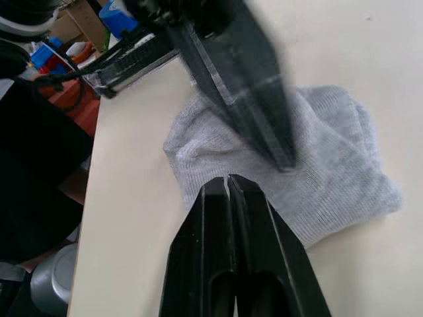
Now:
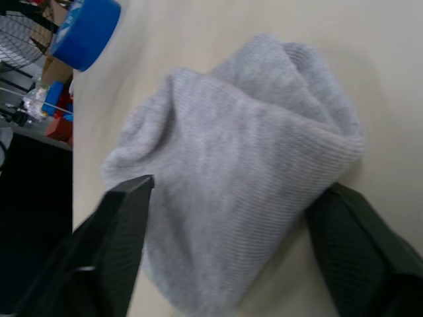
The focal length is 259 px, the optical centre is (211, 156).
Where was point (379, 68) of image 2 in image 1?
[389, 128]
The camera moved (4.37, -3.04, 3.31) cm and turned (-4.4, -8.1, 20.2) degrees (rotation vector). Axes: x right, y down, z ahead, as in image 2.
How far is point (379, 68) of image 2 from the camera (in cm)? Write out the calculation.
Same point in image 1: (389, 128)
Lens distortion: small
Corrected for the turn = (389, 128) rotated by (4.4, 8.1, -20.2) degrees = (425, 28)
Parallax in x = 425 - 379 = 46 px
Pixels from centre = 425 - 211 = 214 px
Depth = (focal length * move right - pixels from centre * move ahead) / parallax = (259 * 4.37 - 214 * 3.31) / 46 = (1131.83 - 708.34) / 46 = 423.49 / 46 = 9.2 cm
